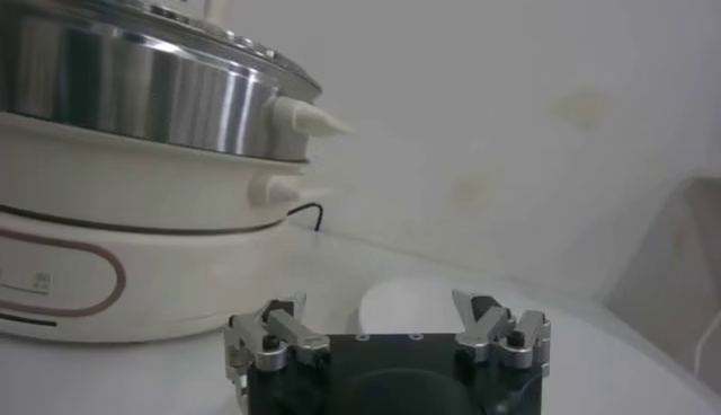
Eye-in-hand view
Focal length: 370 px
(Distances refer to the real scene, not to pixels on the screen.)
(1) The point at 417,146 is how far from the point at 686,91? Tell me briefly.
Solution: It comes to 44.0 cm.
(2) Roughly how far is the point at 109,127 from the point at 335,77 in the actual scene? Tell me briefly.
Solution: That's roughly 46.6 cm.
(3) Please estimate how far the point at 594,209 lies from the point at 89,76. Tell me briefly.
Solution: Roughly 69.6 cm.
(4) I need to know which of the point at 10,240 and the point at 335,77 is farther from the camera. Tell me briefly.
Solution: I'd go with the point at 335,77.
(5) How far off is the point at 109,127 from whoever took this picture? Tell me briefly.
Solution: It's 21.4 cm away.
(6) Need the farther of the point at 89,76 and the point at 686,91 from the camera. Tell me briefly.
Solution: I'd go with the point at 686,91.
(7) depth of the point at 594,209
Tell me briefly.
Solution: Approximately 62.7 cm.
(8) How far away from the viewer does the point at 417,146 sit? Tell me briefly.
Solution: The depth is 63.3 cm.
